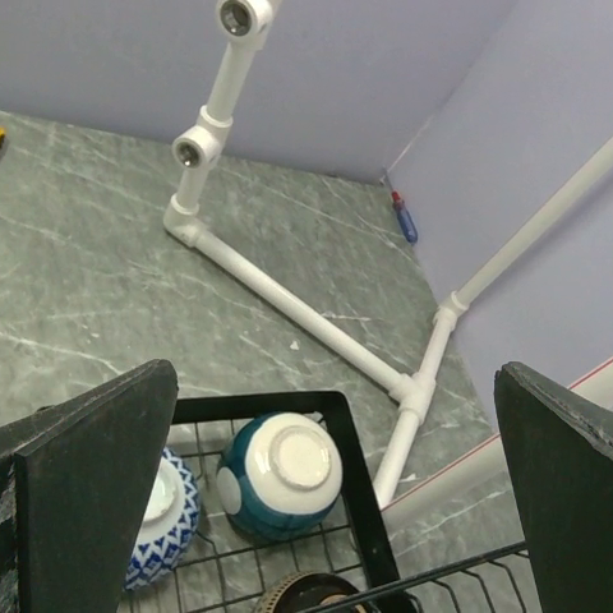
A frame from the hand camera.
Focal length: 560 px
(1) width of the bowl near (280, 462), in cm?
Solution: ~10.8 centimeters
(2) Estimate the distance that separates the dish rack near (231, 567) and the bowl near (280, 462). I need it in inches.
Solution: ~4.3 inches
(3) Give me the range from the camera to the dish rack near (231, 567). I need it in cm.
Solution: ~48.5 centimeters
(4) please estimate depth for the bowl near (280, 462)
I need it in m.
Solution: ~0.469 meters
